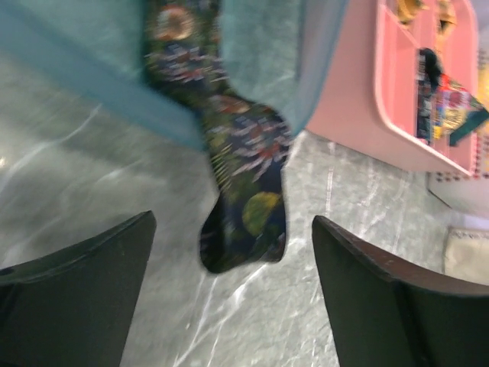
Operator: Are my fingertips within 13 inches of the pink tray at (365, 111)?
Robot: Yes.
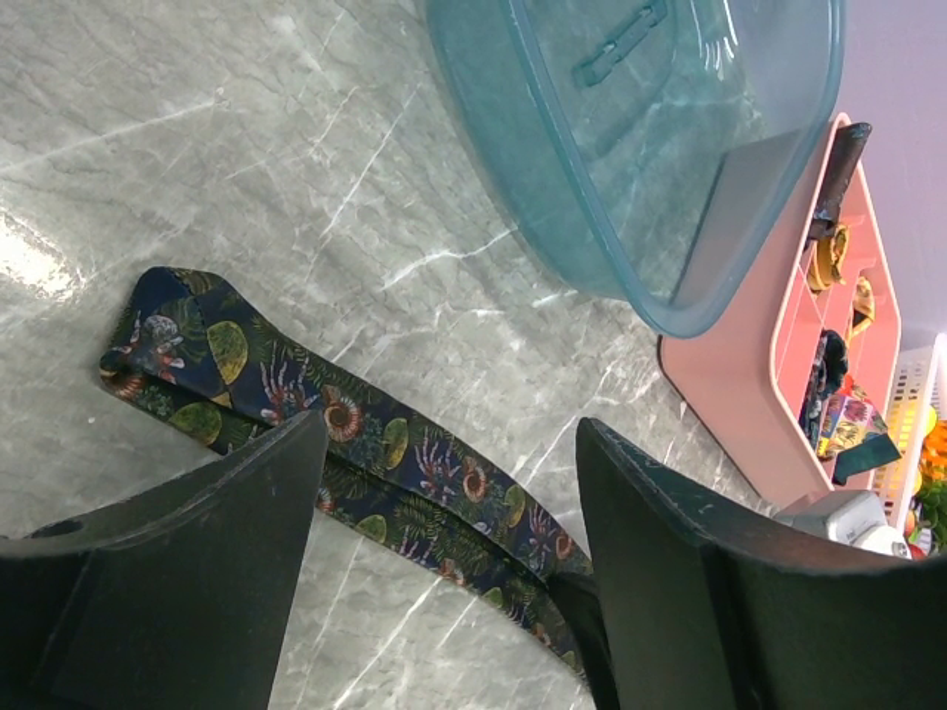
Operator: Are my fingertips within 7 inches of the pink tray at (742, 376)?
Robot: No.
